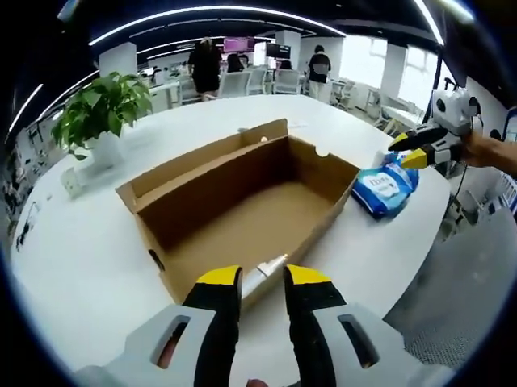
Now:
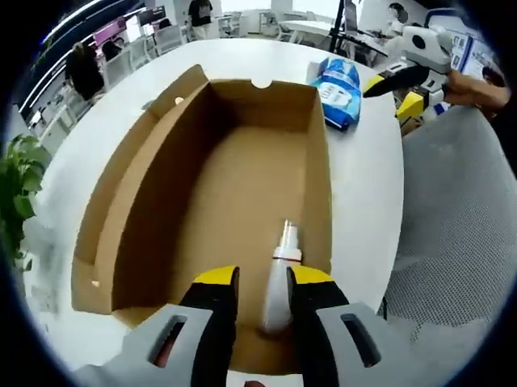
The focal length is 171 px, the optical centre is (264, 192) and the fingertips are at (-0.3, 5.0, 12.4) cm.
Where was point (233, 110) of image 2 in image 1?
[296, 166]
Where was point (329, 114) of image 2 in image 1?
[367, 197]
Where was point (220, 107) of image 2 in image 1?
[288, 159]
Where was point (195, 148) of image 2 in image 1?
[249, 179]
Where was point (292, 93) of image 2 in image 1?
[343, 169]
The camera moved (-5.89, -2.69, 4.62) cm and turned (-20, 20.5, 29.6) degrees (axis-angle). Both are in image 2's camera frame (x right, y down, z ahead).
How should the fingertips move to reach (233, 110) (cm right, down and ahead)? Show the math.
Same point in image 1: (296, 166)
Lens distortion: too large to triangulate
Depth ≈ 23.6 cm
Right of the camera ≈ -4.7 cm
Down from the camera ≈ -12.4 cm
From the fingertips = (right, down, depth) - fingertips = (-4.7, -12.4, 23.6) - (-0.3, 5.0, 12.4) = (-4.4, -17.4, 11.2) cm
If I closed now, would that point be between the fingertips? no
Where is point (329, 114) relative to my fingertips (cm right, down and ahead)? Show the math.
Same point in image 1: (367, 197)
Lens distortion: too large to triangulate
Depth ≈ 24.4 cm
Right of the camera ≈ 10.5 cm
Down from the camera ≈ -12.7 cm
From the fingertips = (right, down, depth) - fingertips = (10.5, -12.7, 24.4) - (-0.3, 5.0, 12.4) = (10.8, -17.7, 12.0) cm
If I closed now, would that point be between the fingertips? no
